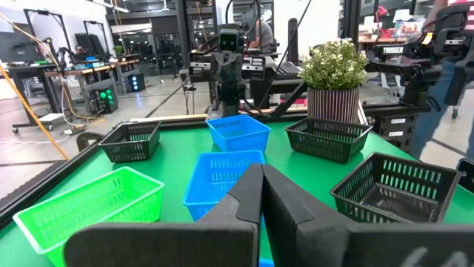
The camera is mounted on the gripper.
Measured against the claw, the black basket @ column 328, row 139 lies right.
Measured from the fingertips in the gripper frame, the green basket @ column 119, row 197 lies 8in to the left, 7in down and 9in forward.
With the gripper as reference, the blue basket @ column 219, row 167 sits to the left.
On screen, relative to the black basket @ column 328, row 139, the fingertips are lower.
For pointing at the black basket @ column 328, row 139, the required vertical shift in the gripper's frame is down.
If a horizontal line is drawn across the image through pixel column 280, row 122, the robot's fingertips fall below it.
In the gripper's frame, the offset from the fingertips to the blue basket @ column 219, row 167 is 2in to the left, 6in down and 12in forward.
